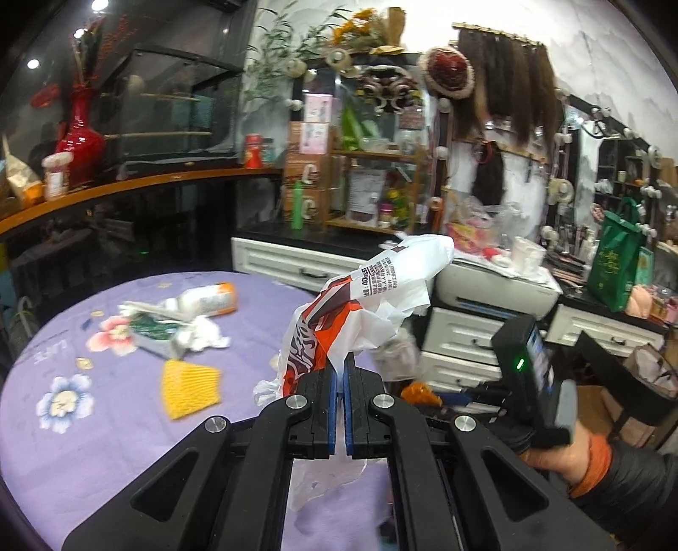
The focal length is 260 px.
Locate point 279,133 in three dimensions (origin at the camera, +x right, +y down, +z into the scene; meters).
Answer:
(-0.317, -0.789, 1.171)

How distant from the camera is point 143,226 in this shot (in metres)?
1.322

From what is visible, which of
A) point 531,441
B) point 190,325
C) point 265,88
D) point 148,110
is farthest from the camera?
point 265,88

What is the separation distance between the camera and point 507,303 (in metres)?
0.671

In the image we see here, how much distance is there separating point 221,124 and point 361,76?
79.8 centimetres

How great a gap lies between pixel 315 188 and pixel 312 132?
25.8 centimetres

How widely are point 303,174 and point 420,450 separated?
1158mm

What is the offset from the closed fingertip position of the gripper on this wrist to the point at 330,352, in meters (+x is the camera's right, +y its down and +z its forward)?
(-0.004, -0.005, -0.019)

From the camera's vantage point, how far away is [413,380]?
36.45 inches

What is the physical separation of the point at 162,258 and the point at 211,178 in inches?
34.94

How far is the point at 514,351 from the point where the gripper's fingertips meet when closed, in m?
0.130

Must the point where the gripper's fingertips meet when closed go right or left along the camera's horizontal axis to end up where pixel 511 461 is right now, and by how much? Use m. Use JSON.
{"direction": "right", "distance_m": 0.046}

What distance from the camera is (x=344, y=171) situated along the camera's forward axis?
3.578 ft

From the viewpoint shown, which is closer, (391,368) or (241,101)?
(391,368)

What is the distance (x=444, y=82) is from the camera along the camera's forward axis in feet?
2.264

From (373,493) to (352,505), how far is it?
0.088 feet

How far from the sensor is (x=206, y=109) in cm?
109.7

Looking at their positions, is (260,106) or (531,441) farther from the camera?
(260,106)

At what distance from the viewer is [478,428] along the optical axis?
0.201ft

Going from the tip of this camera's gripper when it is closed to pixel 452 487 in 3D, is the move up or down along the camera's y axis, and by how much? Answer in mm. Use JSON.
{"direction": "down", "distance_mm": 23}

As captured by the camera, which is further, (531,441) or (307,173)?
(307,173)

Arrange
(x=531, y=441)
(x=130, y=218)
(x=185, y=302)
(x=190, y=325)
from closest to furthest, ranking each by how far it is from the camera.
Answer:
(x=531, y=441) → (x=190, y=325) → (x=185, y=302) → (x=130, y=218)

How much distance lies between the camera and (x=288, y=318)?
496 mm

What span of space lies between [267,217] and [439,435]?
59.20 inches

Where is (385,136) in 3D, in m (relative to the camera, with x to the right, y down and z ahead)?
(0.204, -0.660, 1.018)

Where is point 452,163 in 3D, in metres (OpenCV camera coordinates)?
(0.475, -0.511, 0.942)

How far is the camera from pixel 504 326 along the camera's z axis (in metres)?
0.169
